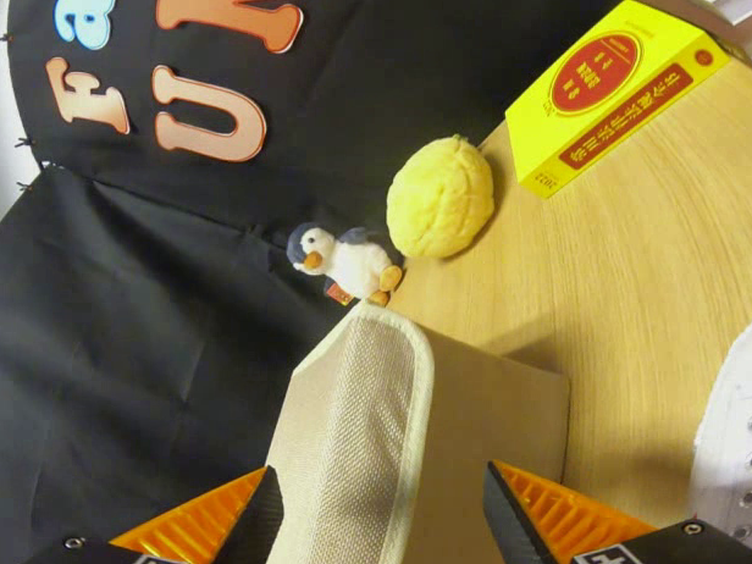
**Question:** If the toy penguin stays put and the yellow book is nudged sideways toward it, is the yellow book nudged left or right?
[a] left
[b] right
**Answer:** a

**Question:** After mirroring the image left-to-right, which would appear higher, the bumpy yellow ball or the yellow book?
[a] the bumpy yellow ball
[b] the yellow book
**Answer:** b

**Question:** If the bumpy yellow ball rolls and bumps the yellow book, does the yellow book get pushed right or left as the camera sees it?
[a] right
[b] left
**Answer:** a

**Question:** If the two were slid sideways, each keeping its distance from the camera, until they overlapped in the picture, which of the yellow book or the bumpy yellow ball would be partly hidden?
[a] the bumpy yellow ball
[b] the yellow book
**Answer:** a

